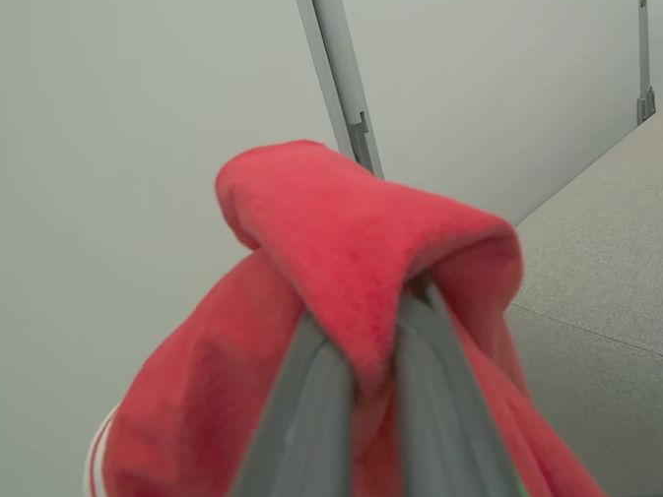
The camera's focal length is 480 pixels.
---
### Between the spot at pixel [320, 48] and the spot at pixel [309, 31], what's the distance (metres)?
It comes to 0.029 m.

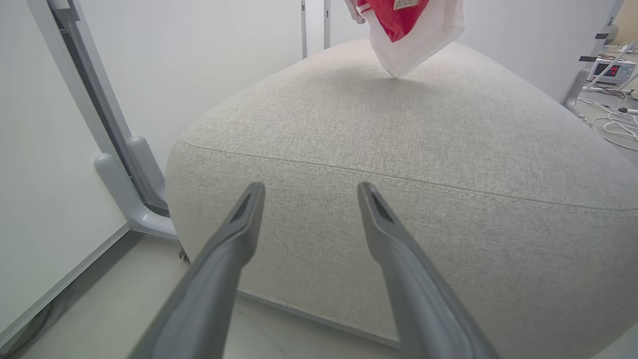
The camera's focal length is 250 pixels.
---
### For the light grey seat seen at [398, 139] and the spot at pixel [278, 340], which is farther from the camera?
The spot at pixel [278, 340] is the more distant one.

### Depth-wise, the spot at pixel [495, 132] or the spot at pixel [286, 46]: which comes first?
The spot at pixel [495, 132] is the nearer one.

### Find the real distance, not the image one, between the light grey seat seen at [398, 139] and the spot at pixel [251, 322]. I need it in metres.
I'd say 0.408 m.

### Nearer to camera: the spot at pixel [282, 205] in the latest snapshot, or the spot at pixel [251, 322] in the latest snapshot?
the spot at pixel [282, 205] in the latest snapshot

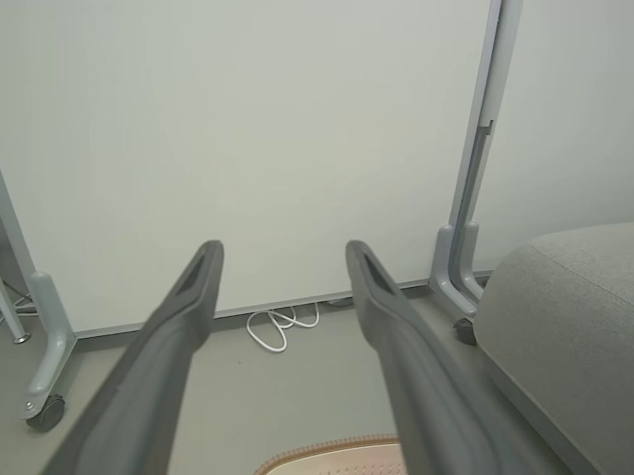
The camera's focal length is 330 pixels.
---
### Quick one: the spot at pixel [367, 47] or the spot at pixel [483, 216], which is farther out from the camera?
It's the spot at pixel [483, 216].

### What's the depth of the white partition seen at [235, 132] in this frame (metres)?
About 0.614 m.

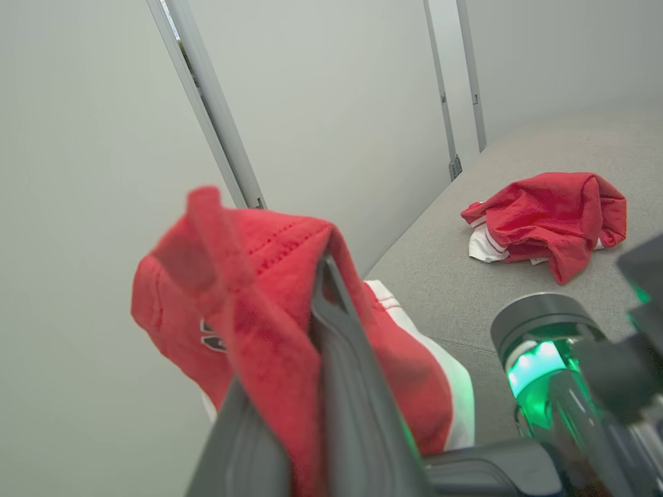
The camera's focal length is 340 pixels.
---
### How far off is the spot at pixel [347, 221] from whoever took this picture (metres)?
That's 0.991 m.

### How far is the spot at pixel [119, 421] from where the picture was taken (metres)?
Maybe 0.541 m.

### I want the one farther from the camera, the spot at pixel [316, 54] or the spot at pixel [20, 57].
It's the spot at pixel [316, 54].

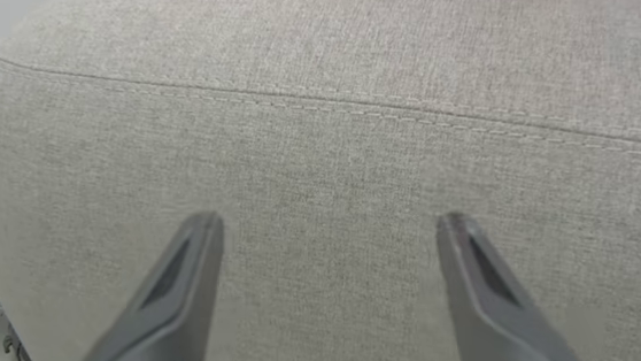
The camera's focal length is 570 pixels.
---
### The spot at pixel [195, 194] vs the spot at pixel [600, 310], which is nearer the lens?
Closer: the spot at pixel [600, 310]

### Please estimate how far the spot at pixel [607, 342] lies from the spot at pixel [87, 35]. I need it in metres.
Around 0.270 m.

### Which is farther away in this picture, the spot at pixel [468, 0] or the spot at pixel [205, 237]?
The spot at pixel [468, 0].

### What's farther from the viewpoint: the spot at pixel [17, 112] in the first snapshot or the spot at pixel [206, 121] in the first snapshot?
The spot at pixel [206, 121] in the first snapshot is farther.

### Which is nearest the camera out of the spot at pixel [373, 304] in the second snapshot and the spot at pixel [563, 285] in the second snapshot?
The nearer one is the spot at pixel [563, 285] in the second snapshot.

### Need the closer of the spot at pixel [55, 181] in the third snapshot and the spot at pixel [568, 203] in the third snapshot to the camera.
The spot at pixel [55, 181] in the third snapshot, it seems.

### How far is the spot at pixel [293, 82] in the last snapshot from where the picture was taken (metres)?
The depth is 0.234 m.

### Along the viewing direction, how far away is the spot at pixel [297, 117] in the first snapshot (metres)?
I'd say 0.673 m.

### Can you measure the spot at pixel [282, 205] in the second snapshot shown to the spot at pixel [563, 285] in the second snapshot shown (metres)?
~0.249 m

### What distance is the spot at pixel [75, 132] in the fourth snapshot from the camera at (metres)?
It's roughly 0.470 m from the lens.

